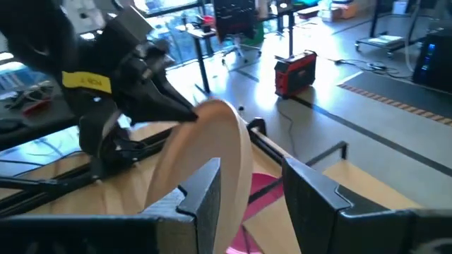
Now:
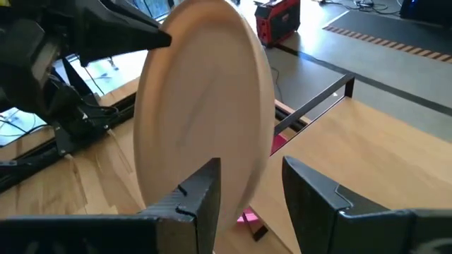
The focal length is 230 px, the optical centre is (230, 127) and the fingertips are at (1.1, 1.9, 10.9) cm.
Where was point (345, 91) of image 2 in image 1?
[341, 153]
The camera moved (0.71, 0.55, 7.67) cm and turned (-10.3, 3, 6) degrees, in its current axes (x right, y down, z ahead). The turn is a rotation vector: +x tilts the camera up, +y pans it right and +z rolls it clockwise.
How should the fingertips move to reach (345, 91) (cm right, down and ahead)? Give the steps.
Match in image 1: (341, 153)
Lens distortion: small
Without the rotation = (341, 153) rotated by (10.3, -3, -6) degrees = (326, 101)
Shift in x = 326 - 345 = -19 px
Pixels from centre = 326 - 230 = 96 px
Depth = (focal length * move right - pixels from centre * move ahead) / shift = (230 * 0.71 - 96 * 7.67) / (-19) = (163.3 - 736.32) / (-19) = -573.02 / (-19) = 30.2 cm
Right of the camera: about 15.3 cm
Down from the camera: about -4.8 cm
Offset = (right, down, depth) - fingertips = (15.3, -4.8, 30.2) - (1.1, 1.9, 10.9) = (14.2, -6.7, 19.3) cm
Would closing now pinch that exact spot? no
